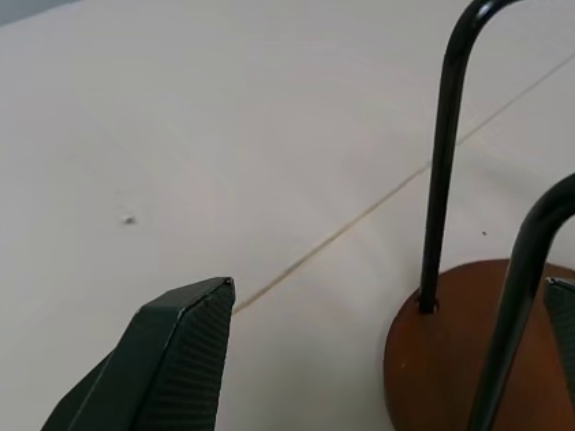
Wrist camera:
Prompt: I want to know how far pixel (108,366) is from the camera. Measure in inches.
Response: 2.7 inches

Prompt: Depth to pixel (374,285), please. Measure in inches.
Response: 8.5 inches

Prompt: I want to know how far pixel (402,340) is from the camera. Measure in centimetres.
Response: 19.0 centimetres

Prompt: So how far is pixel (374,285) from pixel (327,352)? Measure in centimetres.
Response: 3.7 centimetres

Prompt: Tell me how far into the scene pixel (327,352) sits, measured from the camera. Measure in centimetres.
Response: 19.5 centimetres

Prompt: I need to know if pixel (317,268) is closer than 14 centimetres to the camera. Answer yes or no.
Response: No

